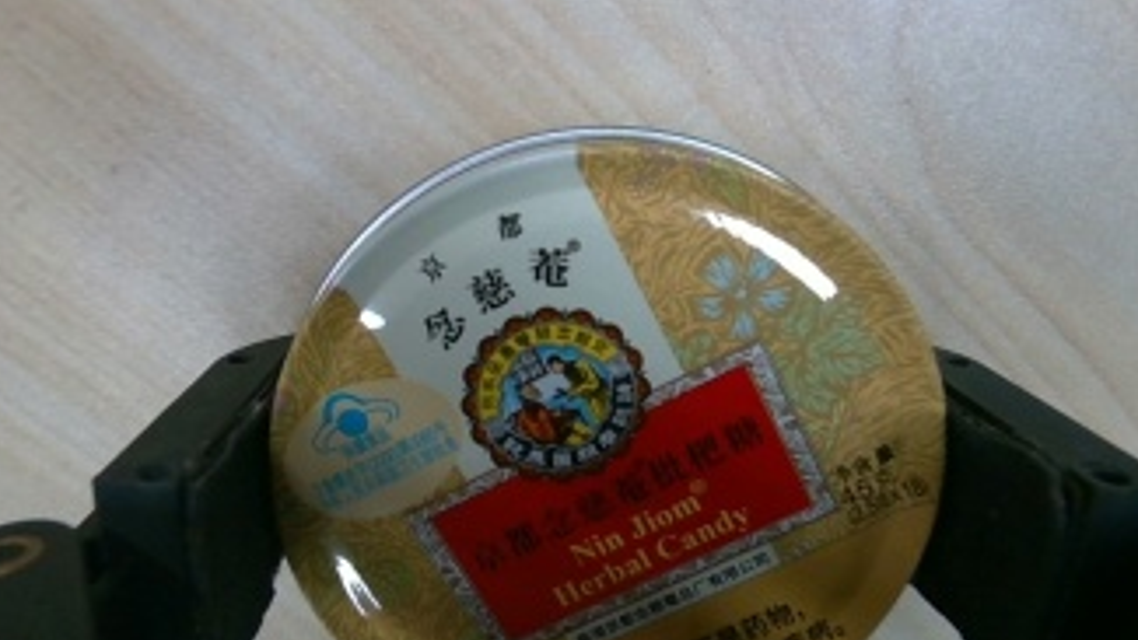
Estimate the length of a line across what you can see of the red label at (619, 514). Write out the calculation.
True size ≈ 3.1 cm
Edge pixels: (473, 585), (778, 437)
Size in pixels = √((778 − 473)² + (585 − 437)²) = 339 px
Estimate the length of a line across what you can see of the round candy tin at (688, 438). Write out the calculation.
True size ≈ 6.2 cm
Edge pixels: (274, 438), (940, 438)
Size in pixels = 940 − 274 = 666 px
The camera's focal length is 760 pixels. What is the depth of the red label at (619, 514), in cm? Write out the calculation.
Depth = focal length × true size ÷ size in pixels = 760 × 3.1 ÷ 339 = 6.9 cm
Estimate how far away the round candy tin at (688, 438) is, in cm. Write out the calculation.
Depth = focal length × true size ÷ size in pixels = 760 × 6.2 ÷ 666 = 7.1 cm
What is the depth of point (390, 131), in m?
0.093
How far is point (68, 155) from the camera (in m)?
0.094
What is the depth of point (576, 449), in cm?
6.8
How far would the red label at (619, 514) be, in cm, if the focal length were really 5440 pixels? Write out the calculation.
Depth = focal length × true size ÷ size in pixels = 5440 × 3.1 ÷ 339 = 49.7 cm
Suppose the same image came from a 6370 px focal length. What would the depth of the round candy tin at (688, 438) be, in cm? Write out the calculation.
Depth = focal length × true size ÷ size in pixels = 6370 × 6.2 ÷ 666 = 59.3 cm
